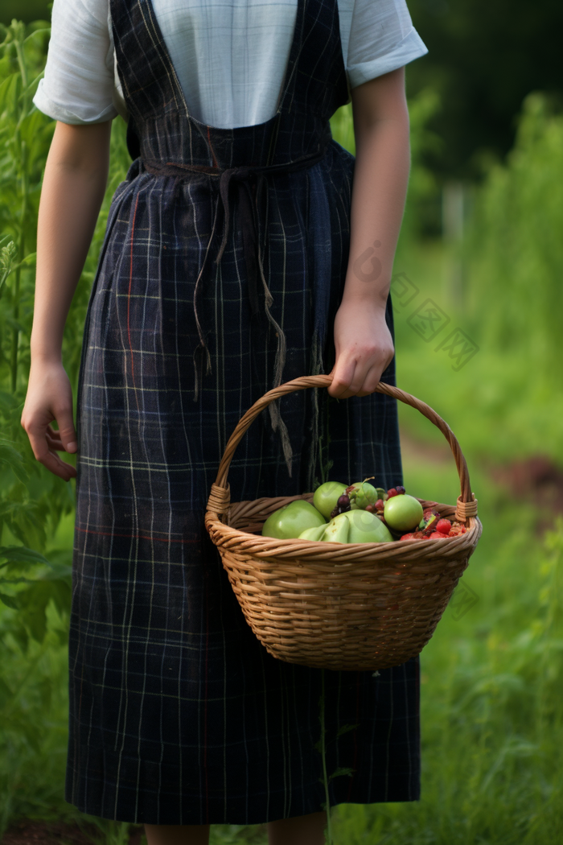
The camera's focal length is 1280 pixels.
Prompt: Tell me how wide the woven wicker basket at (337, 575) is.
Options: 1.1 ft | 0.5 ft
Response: 1.1 ft

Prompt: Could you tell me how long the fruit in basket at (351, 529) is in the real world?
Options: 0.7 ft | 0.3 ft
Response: 0.3 ft

